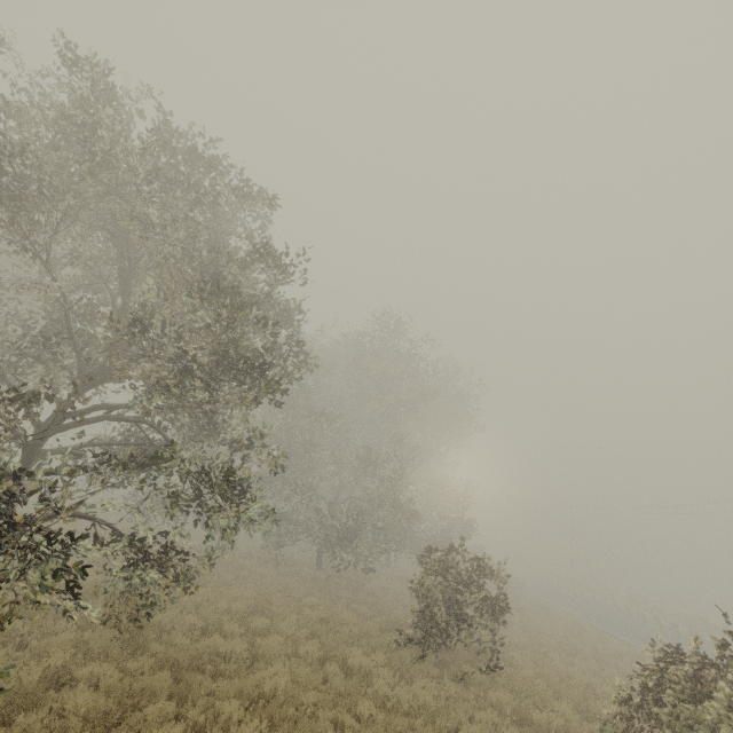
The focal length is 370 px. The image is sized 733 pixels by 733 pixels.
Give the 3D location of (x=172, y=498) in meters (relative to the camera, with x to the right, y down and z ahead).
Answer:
(-3.74, 2.55, 7.07)

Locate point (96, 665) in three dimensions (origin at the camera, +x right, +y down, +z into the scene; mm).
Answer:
(-5031, 5586, 6836)

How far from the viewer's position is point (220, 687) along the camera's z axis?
754 centimetres

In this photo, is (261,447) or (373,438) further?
(373,438)

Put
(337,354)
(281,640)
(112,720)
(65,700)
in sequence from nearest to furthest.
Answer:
(112,720), (65,700), (281,640), (337,354)

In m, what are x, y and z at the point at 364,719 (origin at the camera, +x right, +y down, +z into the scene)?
(-0.03, 6.88, 7.13)

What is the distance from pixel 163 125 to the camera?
28.7ft

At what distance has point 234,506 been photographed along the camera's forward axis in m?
7.74

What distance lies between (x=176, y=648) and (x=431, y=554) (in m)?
7.91

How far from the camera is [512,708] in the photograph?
8.96 metres

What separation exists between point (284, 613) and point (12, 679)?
8711 mm

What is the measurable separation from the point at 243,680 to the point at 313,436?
1505 centimetres

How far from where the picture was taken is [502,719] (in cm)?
843

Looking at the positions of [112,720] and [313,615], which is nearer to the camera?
[112,720]

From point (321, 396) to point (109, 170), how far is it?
15556 mm

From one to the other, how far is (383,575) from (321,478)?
9.53m

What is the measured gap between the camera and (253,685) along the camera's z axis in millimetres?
7648

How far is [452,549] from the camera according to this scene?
13.3 meters

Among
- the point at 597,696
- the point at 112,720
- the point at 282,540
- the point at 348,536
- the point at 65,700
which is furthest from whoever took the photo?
the point at 282,540

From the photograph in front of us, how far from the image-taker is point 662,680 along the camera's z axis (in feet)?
24.5
